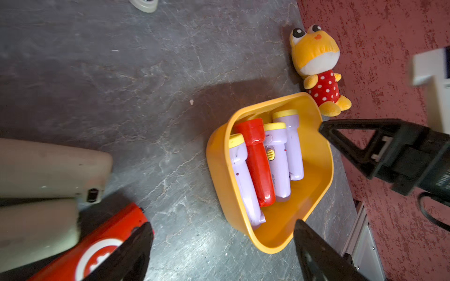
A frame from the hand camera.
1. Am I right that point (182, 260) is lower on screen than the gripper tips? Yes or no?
Yes.
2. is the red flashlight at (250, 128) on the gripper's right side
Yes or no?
yes
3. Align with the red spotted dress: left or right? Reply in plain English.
The red spotted dress lies to the gripper's right.
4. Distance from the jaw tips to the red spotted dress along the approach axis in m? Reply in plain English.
For the fingertips to be even with the red spotted dress, the arm must advance 0.311 metres.
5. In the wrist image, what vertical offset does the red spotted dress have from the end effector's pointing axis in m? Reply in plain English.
In end-effector coordinates, the vertical delta from the gripper's pointing axis to the red spotted dress is 0.014 metres up.
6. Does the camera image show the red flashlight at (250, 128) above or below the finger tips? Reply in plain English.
In the camera image, the red flashlight at (250, 128) is above the finger tips.
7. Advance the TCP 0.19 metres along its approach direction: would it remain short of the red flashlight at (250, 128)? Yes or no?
no
